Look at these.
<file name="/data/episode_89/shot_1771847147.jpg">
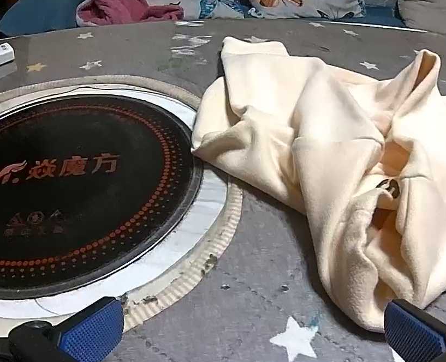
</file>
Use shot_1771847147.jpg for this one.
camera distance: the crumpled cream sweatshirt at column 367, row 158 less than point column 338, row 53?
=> yes
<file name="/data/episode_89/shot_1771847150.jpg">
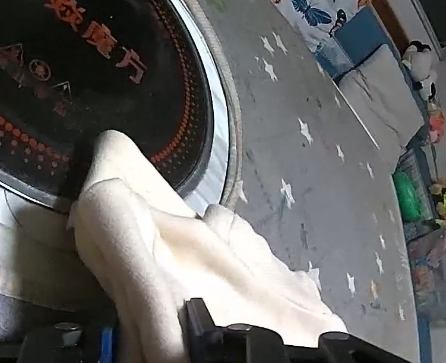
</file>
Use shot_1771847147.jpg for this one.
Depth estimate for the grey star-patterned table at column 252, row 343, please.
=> 7.5 inches
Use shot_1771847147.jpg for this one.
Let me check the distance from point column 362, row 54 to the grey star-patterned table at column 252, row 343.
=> 17.4 inches
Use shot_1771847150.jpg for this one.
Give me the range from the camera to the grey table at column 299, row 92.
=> 19.2 inches
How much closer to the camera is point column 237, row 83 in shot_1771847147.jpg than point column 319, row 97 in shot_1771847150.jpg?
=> 7.9 inches
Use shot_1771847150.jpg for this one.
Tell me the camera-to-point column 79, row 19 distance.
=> 9.1 inches
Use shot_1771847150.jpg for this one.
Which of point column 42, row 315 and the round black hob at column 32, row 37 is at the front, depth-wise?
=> point column 42, row 315
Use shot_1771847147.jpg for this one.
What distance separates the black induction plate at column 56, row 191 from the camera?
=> 11.2 inches
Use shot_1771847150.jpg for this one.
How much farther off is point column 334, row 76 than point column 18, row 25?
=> 79.0 inches
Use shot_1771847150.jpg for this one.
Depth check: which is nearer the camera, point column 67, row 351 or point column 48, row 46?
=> point column 67, row 351
